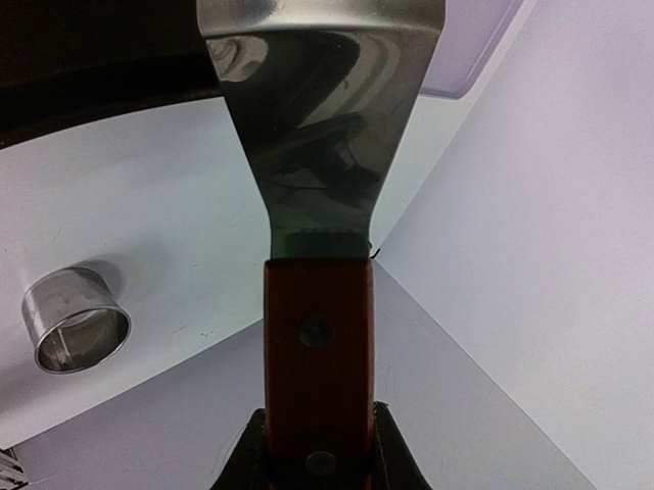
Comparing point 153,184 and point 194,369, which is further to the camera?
point 194,369

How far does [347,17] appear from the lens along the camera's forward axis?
0.048 metres

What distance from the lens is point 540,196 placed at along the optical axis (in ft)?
1.600

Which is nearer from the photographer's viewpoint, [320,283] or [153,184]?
[320,283]

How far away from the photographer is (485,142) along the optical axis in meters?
0.523

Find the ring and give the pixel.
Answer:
(79, 331)

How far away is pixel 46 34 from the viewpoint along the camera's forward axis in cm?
8.6

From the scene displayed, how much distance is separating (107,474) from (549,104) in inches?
30.97

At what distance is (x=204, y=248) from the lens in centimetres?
27.4

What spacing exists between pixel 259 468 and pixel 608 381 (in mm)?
709

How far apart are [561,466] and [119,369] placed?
84.2 centimetres

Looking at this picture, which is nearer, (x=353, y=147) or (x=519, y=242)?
(x=353, y=147)

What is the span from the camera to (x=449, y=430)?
0.528 m

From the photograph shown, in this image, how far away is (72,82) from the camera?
0.351 ft

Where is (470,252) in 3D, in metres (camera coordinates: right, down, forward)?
(0.277, 0.013, 0.605)

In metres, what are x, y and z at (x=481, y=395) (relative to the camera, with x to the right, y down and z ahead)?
(0.324, 0.300, 0.609)

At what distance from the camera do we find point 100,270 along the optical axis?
0.200 metres

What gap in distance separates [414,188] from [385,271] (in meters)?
0.227
